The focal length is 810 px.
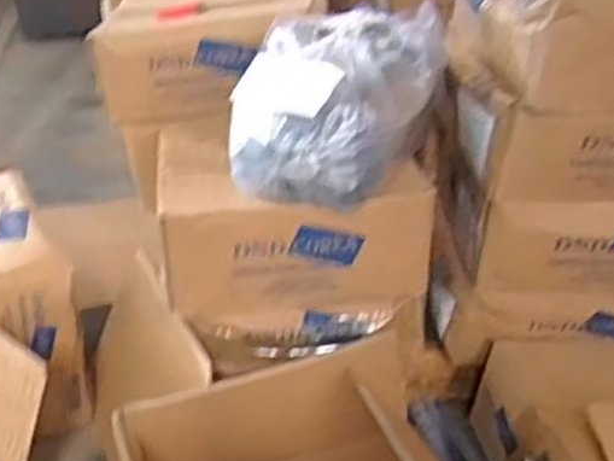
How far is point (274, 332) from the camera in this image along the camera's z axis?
1.014 meters

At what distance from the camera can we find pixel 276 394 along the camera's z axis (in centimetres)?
90.4

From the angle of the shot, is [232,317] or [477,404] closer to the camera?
[232,317]

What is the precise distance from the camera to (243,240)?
945mm

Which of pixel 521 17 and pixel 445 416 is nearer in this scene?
pixel 521 17

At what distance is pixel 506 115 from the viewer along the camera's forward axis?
0.942 m

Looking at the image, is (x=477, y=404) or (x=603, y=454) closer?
(x=603, y=454)

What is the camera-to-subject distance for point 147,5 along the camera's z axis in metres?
1.255

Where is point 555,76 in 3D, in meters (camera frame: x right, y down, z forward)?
(0.260, -0.161, 0.892)

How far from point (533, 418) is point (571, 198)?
26.3 cm

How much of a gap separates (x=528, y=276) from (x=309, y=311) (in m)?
0.277

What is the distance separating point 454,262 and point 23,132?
1.435 meters

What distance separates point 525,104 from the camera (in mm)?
924

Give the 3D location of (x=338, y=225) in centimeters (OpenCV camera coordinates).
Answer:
(3.5, -0.6, 94.7)

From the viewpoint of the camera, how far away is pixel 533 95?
35.96 inches

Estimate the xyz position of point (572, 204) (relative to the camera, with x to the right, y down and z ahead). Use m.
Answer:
(0.306, -0.029, 0.976)

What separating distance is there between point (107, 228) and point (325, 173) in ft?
1.710

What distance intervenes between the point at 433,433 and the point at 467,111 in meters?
0.473

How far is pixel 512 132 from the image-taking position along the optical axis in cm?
94.3

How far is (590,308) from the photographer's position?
1.061 metres

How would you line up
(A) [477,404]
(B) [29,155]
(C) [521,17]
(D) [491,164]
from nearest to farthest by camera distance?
(C) [521,17] → (D) [491,164] → (A) [477,404] → (B) [29,155]

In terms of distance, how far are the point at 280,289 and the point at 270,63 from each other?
273 millimetres

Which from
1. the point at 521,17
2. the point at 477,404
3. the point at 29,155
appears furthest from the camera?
the point at 29,155
